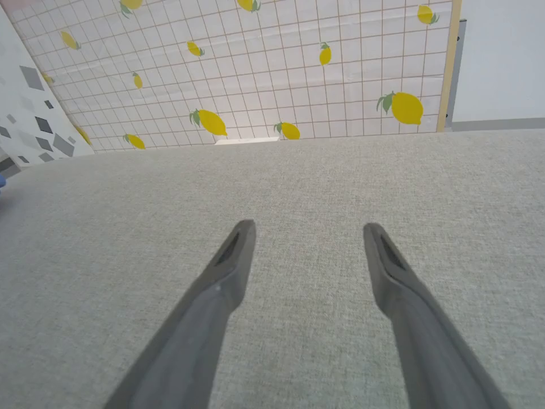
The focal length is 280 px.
Query: How far is point (95,312) located from point (172,229), in cm?
Result: 7.1 centimetres.
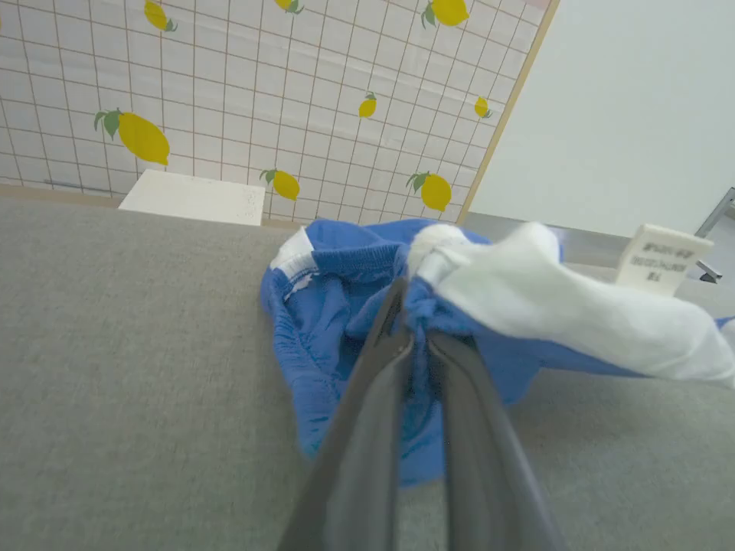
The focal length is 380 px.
Query: How far is point (47,190) located from point (180,226), in cm?
Result: 63.6 centimetres.
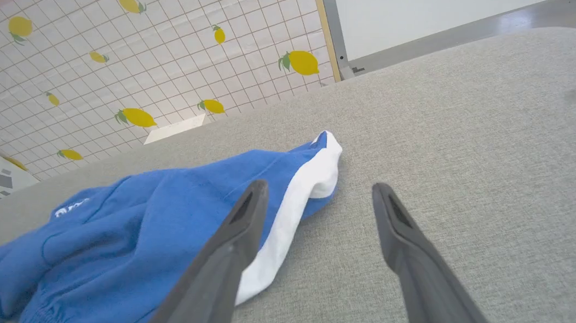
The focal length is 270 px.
Query: How far is point (377,277) located from point (337,213), in cm?
Result: 5.6 centimetres.
